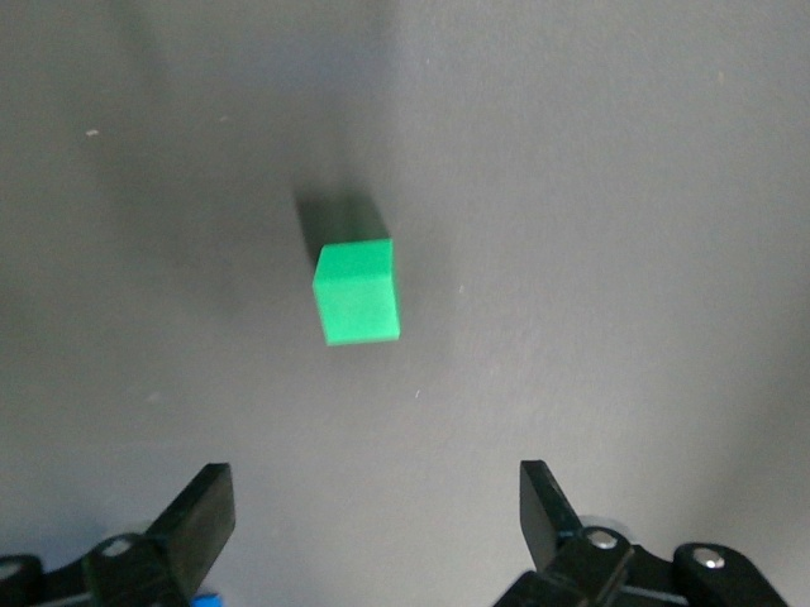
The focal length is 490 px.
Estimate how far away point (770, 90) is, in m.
0.202
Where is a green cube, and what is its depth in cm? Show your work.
Pixel: (356, 277)
Opposite edges: (351, 243), (359, 341)
Apparent size = √((359 - 351)² + (341 - 243)²) = 98 px
Physical size ≈ 4.7 cm
Depth = focal length × physical size / apparent size = 490 × 4.7 / 98 = 23.5 cm
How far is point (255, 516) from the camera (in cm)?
37.3
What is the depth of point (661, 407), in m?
0.311
